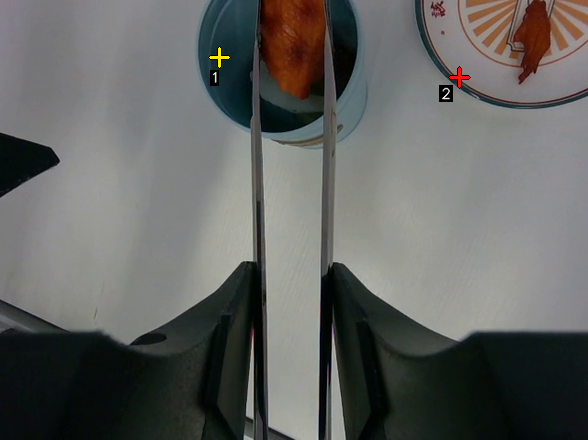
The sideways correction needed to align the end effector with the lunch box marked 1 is 0.052m left.
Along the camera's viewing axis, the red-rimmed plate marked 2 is 0.322m out.
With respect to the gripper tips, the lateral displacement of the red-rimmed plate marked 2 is 0.149m right.
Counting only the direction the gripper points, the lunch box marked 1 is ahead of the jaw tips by 0.168m.
